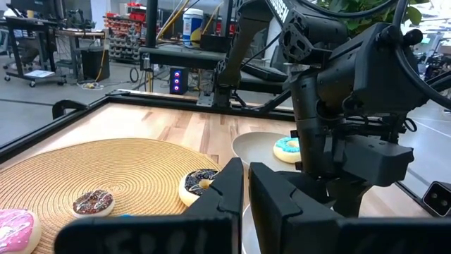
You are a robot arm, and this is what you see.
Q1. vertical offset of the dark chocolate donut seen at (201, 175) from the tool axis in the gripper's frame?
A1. 13.7 centimetres down

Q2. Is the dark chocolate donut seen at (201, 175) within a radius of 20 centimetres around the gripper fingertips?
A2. no

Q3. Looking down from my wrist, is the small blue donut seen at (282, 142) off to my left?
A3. no

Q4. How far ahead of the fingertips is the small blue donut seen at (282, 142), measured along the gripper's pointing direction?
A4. 39.5 centimetres

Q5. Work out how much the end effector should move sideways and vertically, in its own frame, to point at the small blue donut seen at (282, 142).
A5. 11.8 centimetres right, 15.5 centimetres down

